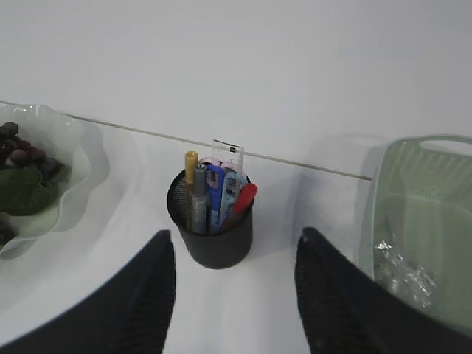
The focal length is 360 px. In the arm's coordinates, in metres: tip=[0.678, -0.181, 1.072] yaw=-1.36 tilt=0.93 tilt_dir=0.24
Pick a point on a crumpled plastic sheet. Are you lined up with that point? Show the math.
Crumpled plastic sheet: pixel (402, 268)
Spot straight below the gripper: (242, 322)
Offset right in the image ≈ 0.157 m
Offset up in the image ≈ 0.041 m
Image right, in the arm's axes = (cos(yaw), sin(yaw)) = (cos(-1.36), sin(-1.36)) = (0.209, -0.978)
Image up, in the arm's axes = (-sin(yaw), cos(yaw)) = (0.978, 0.209)
Move = offset right × image right + offset up × image up = 0.157 × (0.209, -0.978) + 0.041 × (0.978, 0.209) = (0.073, -0.145) m
Goal = tip + move = (0.678, -0.181) + (0.073, -0.145) = (0.751, -0.326) m
Length of the move = √(0.073² + (-0.145)²) = 0.162 m
Lined up (within 0.02 m)? 0.162 ≥ 0.02, so no
